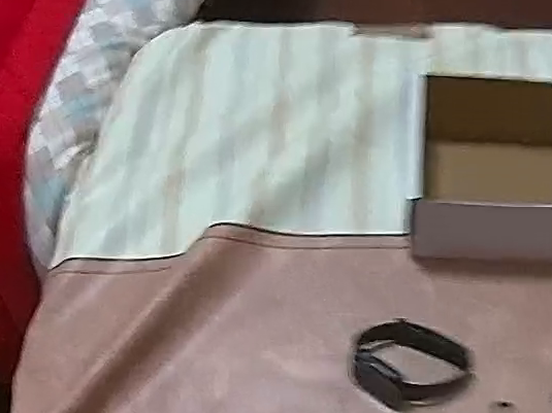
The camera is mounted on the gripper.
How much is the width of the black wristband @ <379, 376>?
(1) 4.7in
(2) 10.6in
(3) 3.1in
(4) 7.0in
3
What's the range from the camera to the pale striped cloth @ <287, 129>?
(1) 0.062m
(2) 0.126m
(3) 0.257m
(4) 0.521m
4
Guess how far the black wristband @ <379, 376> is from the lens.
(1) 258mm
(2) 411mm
2
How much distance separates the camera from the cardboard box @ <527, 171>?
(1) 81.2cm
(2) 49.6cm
2
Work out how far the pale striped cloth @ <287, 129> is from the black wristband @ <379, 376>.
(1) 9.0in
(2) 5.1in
1
